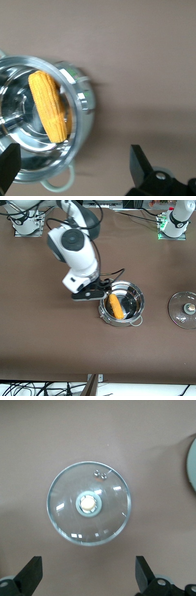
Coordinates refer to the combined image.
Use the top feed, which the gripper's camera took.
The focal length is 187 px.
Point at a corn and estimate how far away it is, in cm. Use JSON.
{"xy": [48, 106], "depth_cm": 36.4}
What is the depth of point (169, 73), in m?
0.42
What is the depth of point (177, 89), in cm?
42.1
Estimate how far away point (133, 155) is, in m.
0.14
